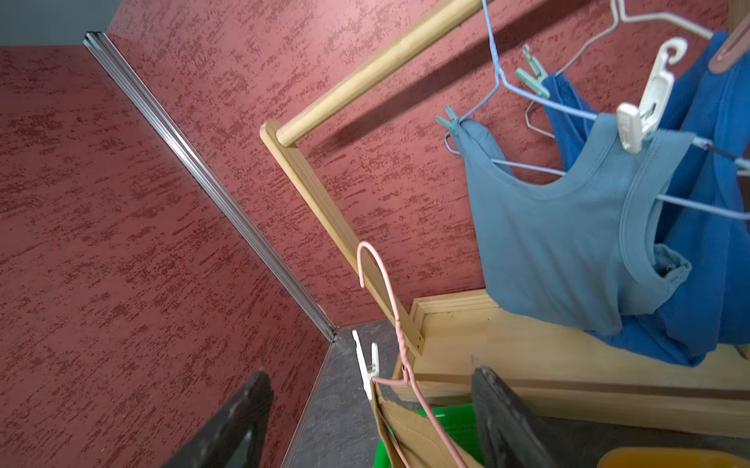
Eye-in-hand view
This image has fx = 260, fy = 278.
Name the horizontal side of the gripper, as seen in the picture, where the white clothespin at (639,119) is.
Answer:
right
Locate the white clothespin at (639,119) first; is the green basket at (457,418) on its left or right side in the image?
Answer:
left
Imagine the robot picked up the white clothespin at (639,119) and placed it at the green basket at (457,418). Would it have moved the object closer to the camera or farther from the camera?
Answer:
farther
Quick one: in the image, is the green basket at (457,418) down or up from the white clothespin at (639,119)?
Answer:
down
